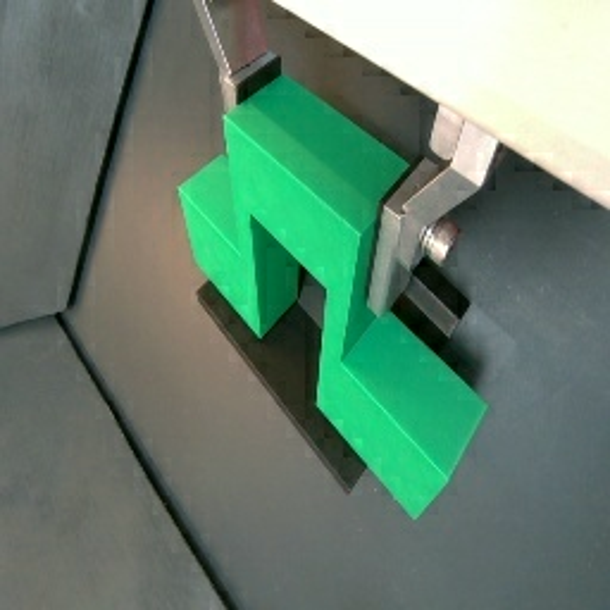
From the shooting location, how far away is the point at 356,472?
18.3 cm

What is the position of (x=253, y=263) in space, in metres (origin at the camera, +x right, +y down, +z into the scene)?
(-0.020, -0.014, 0.170)

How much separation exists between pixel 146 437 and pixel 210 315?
0.15m

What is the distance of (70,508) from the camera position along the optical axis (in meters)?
0.29

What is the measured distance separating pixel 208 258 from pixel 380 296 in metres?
0.12

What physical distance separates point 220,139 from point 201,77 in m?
0.04

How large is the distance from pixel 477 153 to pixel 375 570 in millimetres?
195

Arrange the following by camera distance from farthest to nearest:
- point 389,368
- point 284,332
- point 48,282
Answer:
point 48,282
point 284,332
point 389,368

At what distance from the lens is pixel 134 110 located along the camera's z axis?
288 millimetres

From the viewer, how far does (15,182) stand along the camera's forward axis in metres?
0.29

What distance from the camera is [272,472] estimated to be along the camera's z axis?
0.818 ft

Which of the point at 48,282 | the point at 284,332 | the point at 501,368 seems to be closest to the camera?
the point at 501,368

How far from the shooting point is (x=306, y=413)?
19.4cm

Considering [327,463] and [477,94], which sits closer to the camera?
[477,94]

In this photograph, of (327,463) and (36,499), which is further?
(36,499)

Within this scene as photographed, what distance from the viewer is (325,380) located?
0.17 metres

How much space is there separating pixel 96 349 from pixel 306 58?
0.26 meters

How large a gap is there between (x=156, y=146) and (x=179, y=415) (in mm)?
156

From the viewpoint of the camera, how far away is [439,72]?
0.224ft

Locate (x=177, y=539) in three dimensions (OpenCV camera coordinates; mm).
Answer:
(-94, 137, 286)

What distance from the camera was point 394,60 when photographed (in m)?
0.07

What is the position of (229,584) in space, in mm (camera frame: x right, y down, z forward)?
(-51, 158, 277)

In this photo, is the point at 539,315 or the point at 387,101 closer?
the point at 539,315
